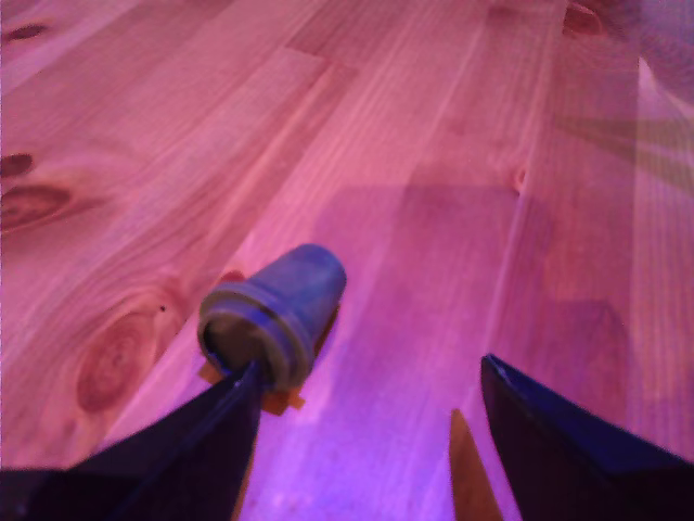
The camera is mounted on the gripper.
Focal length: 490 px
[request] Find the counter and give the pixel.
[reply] [434, 163]
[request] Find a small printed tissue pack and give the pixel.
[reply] Not in frame.
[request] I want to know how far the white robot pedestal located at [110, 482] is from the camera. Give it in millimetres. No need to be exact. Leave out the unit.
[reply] White robot pedestal not found.
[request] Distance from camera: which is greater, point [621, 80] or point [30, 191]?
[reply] point [621, 80]
